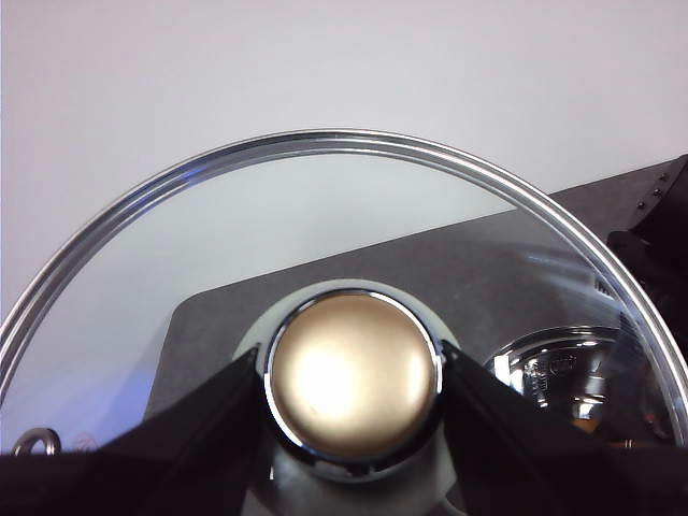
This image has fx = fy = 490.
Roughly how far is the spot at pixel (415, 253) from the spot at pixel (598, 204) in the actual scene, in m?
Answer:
0.352
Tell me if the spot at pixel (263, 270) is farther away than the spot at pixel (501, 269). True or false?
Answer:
true
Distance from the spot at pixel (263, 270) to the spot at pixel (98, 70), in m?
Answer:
0.422
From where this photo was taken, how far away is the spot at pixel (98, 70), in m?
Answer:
0.744
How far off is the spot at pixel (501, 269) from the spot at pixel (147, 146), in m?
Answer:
0.607
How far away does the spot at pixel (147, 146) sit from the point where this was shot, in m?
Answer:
0.799
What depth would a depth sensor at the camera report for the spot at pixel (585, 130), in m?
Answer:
0.919
